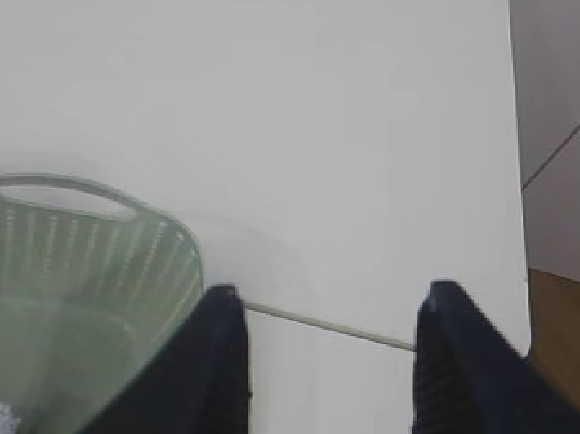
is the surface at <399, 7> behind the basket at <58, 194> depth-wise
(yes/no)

Yes.

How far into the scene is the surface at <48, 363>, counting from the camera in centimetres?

46.0cm.

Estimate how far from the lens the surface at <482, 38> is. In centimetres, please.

72.5cm.

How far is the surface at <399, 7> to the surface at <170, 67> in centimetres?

23.5cm.

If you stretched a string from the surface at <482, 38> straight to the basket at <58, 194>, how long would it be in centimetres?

45.1cm.

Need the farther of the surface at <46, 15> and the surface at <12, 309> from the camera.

The surface at <46, 15>.

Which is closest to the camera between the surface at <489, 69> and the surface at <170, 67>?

The surface at <170, 67>.

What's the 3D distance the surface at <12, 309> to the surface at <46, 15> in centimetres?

23.7cm.

